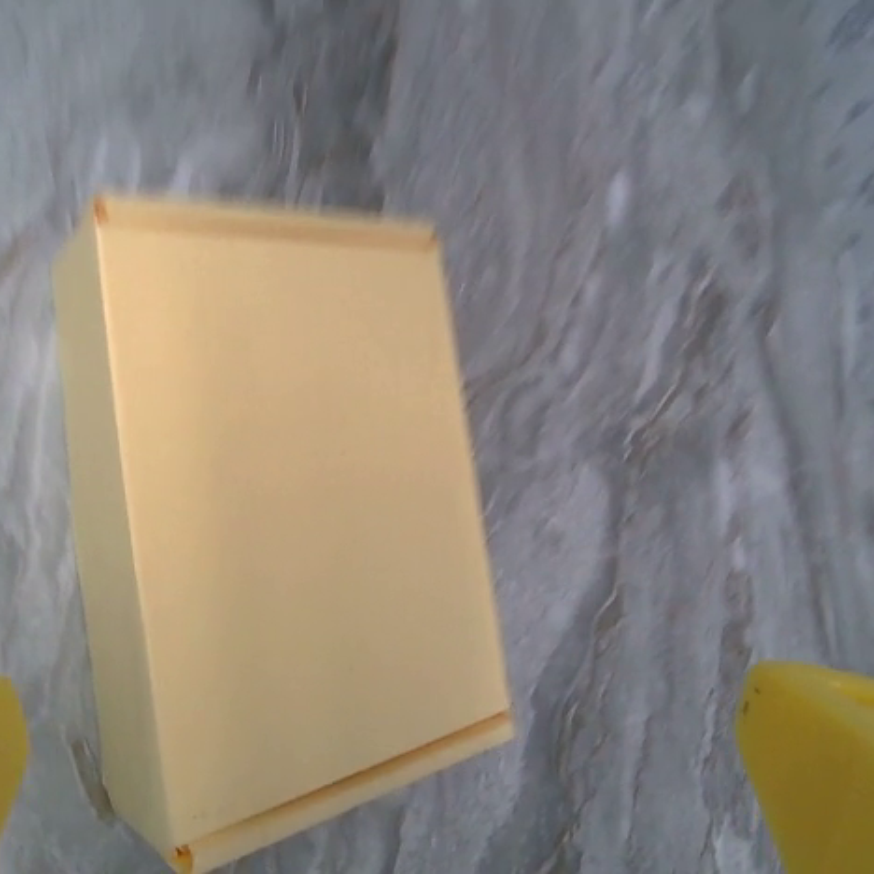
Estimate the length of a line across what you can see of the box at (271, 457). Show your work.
True size ≈ 14.9 cm
Opposite edges: (242, 210), (316, 822)
Size in pixels = √((316 - 242)² + (822 - 210)²) = 616 px
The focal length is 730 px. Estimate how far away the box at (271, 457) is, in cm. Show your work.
Distance = focal length × true size / size in pixels = 730 × 14.9 / 616 = 17.7 cm
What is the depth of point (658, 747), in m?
0.309
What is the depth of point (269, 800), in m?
0.161
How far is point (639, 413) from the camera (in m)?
0.336
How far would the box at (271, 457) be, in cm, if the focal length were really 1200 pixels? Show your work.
Distance = focal length × true size / size in pixels = 1200 × 14.9 / 616 = 29.0 cm
